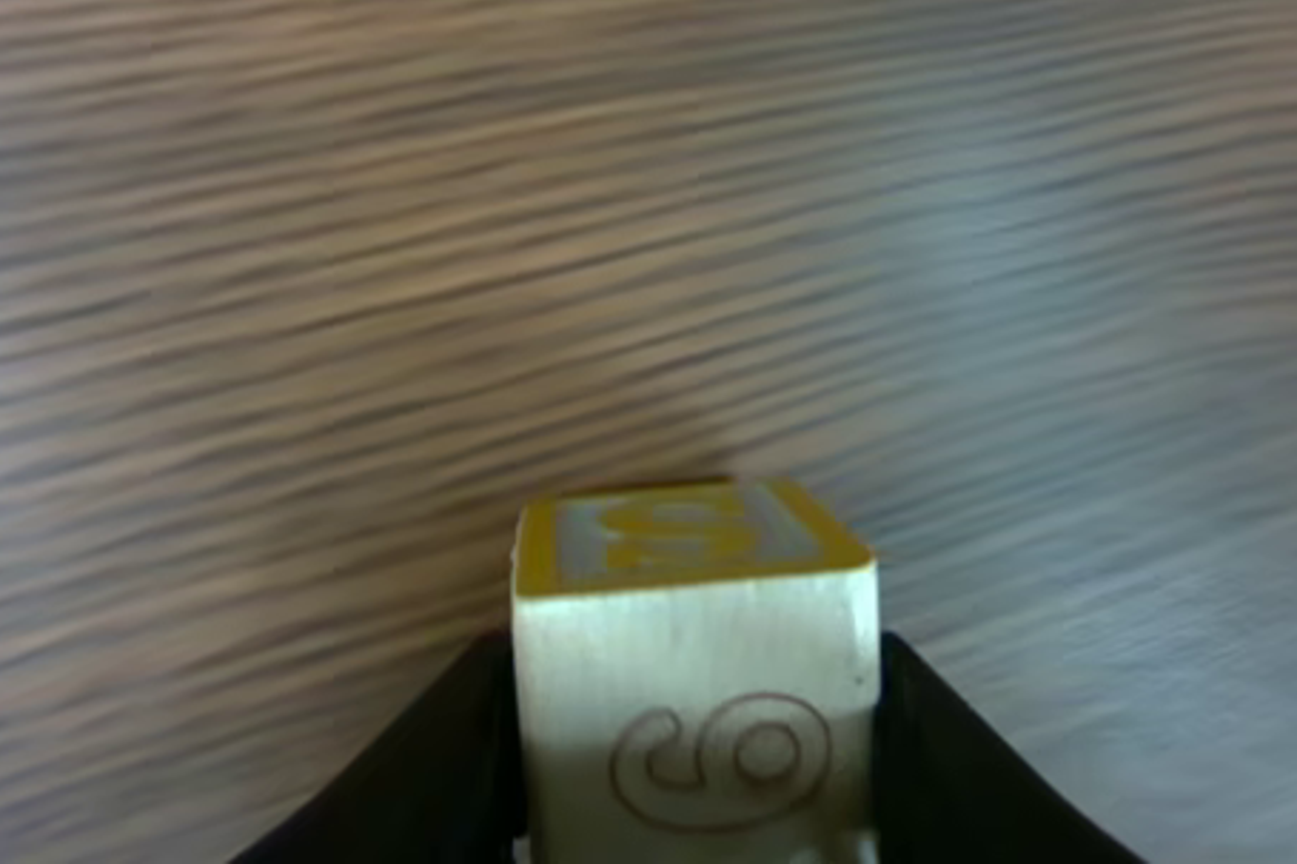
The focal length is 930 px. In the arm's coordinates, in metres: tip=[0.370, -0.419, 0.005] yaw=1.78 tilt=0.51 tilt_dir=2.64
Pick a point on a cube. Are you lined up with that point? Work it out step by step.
Cube: pixel (699, 614)
Spot straight below the gripper: (694, 680)
Offset right in the image ≈ -0.006 m
Offset up in the image ≈ 0.015 m
Image right, in the arm's axes = (cos(yaw), sin(yaw)) = (cos(1.78), sin(1.78)) = (-0.208, 0.978)
Image up, in the arm's axes = (-sin(yaw), cos(yaw)) = (-0.978, -0.208)
Move = offset right · image right + offset up · image up = -0.006 · (-0.208, 0.978) + 0.015 · (-0.978, -0.208) = (-0.013, -0.009) m
Target = tip + move = (0.370, -0.419) + (-0.013, -0.009) = (0.357, -0.428) m
Distance to move = √((-0.013)² + (-0.009)²) = 0.016 m
Lined up (within 0.02 m)? 0.016 < 0.02, so yes
